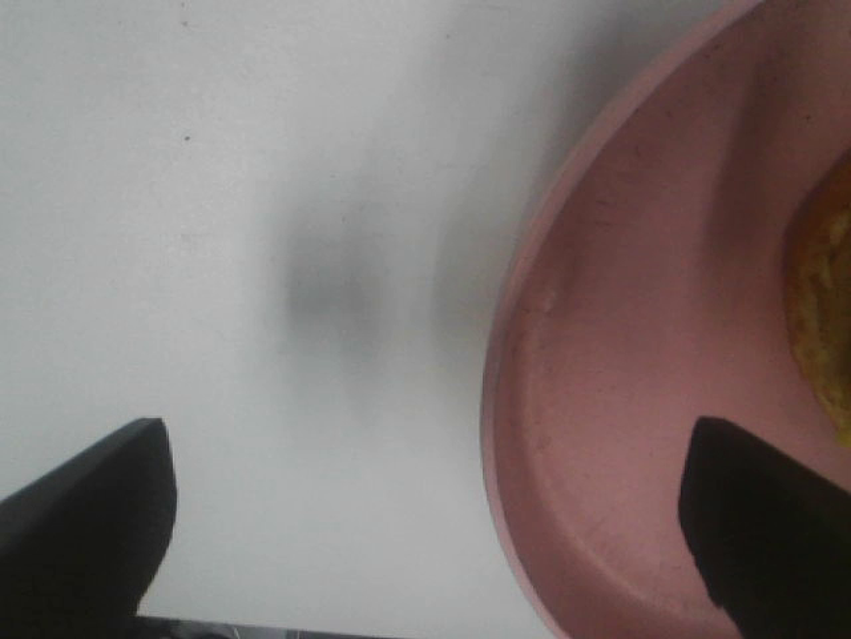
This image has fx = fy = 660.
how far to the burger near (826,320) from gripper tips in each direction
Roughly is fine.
0.10 m to the right, 0.01 m up and 0.04 m forward
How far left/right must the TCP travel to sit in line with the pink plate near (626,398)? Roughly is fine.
0.05 m to the right
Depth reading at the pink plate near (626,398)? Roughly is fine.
0.18 m
